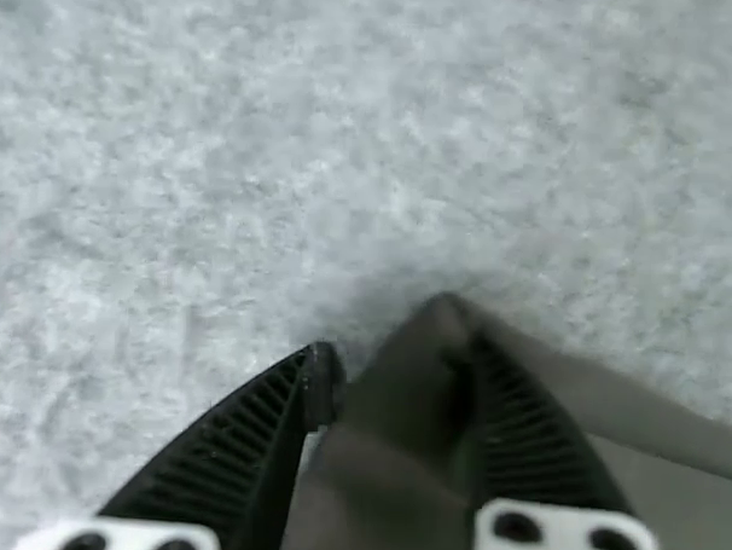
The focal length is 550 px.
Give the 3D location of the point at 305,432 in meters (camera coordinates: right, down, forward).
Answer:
(-0.013, 0.033, 0.117)

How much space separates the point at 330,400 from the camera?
11.8cm

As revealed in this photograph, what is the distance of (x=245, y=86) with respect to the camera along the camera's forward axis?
0.333ft

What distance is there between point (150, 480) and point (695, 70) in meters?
0.126

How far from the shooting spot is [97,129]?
0.101m

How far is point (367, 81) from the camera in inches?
4.10

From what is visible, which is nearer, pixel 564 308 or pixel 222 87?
pixel 222 87

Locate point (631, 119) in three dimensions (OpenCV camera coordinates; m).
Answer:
(0.054, -0.032, 0.113)

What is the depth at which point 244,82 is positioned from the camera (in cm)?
10.1

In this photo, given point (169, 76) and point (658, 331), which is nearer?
point (169, 76)

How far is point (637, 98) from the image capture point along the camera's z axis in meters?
0.112

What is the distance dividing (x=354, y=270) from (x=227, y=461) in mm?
45

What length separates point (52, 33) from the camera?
3.72 inches

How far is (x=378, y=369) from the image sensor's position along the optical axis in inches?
4.78

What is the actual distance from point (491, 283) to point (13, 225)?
97mm

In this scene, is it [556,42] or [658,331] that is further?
[658,331]

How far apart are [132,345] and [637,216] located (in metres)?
0.111

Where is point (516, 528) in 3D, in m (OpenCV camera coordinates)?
(0.021, 0.035, 0.078)

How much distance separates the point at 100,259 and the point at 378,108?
0.205 ft

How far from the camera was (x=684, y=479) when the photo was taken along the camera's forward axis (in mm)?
141

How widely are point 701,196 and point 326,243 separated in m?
0.081
